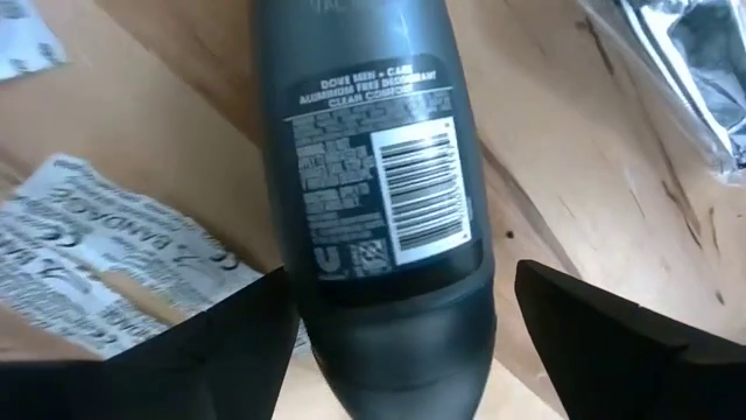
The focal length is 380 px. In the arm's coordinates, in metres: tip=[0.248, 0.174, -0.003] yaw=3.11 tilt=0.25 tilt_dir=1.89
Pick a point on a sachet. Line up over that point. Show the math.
Sachet: pixel (106, 257)
Going straight down, the gripper lands at: (417, 273)
Error right in the image ~ -0.083 m
Error up in the image ~ 0.009 m
Image right, in the arm's axes = (cos(yaw), sin(yaw)) = (cos(3.11), sin(3.11)) = (-1.000, 0.032)
Image up, in the arm's axes = (-sin(yaw), cos(yaw)) = (-0.032, -1.000)
Move = error right * image right + error up * image up = -0.083 * (-1.000, 0.032) + 0.009 * (-0.032, -1.000) = (0.083, -0.012) m
Target = tip + move = (0.248, 0.174) + (0.083, -0.012) = (0.331, 0.162) m
Distance to move = sqrt(0.083**2 + (-0.012)**2) = 0.084 m
Lined up before moving (within 0.02 m)? 0.084 >= 0.02, so no
